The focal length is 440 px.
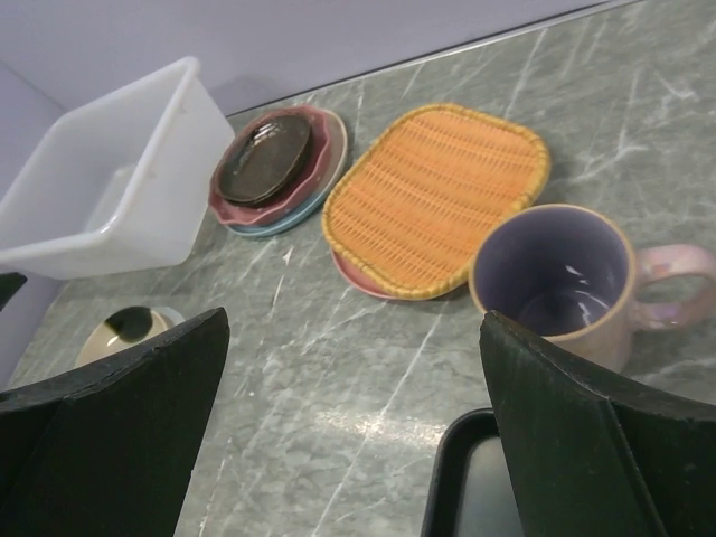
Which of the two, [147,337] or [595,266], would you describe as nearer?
[595,266]

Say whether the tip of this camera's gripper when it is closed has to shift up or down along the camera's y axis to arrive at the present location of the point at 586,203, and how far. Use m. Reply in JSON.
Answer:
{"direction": "up", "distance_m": 0.073}

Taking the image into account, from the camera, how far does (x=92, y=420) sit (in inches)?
3.05

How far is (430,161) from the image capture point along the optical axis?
460 millimetres

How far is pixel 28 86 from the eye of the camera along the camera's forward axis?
771mm

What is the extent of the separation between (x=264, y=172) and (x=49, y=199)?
0.467m

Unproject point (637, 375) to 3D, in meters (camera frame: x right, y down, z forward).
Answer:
(0.186, 0.075, 0.299)

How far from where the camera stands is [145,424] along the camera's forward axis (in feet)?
0.314

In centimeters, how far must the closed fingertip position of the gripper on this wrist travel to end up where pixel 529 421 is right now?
6.6

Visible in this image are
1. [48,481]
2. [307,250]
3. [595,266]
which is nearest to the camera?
[48,481]

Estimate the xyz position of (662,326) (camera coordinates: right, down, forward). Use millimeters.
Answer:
(189, 38, 277)

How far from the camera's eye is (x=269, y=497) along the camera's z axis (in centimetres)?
38.6

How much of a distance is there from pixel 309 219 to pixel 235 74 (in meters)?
0.325

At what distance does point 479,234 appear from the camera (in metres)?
0.378

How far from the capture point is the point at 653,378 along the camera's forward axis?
29.4 centimetres

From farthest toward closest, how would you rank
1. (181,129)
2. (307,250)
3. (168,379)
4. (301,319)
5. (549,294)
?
(181,129)
(307,250)
(301,319)
(549,294)
(168,379)

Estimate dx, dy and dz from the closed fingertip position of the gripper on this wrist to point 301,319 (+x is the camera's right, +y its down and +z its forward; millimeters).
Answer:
(-63, 38, 316)

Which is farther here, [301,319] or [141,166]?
[141,166]

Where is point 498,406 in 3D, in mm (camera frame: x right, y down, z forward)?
(38, 41, 127)

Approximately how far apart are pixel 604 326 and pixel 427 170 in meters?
0.276

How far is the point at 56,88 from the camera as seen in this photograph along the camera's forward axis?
2.540 feet

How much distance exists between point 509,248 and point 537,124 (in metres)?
0.218

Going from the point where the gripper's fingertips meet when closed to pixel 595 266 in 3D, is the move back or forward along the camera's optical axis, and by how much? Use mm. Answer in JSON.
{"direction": "forward", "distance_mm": 137}

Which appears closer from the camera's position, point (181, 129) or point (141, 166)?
point (141, 166)

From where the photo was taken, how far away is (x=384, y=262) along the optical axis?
16.32 inches

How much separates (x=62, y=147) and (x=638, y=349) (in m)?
0.917

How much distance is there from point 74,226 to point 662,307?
34.94 inches
